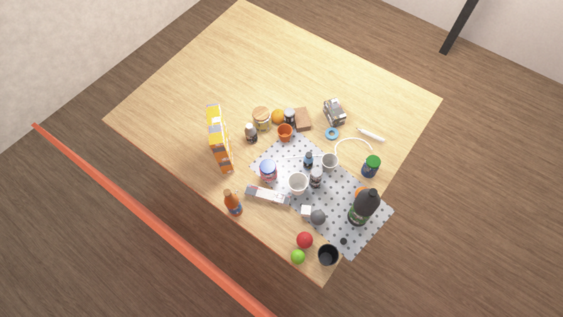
Question: Camera distance of the cup located at (x=284, y=132)?
Answer: 5.2 feet

Question: Pick the farther one: point (x=512, y=258) or the bottle located at (x=232, y=203).
Answer: point (x=512, y=258)

Question: Next, the distance between the cup located at (x=284, y=132) and the bottle located at (x=232, y=203).
Answer: 1.6 feet

Question: How far from point (x=263, y=177) is point (x=293, y=183)?
Answer: 0.5 feet

Question: Work out how far point (x=213, y=116) is from the camera's viewpoint.
Answer: 4.4 feet

Question: which one is more distant point (x=366, y=275) or point (x=335, y=100)
Answer: point (x=366, y=275)

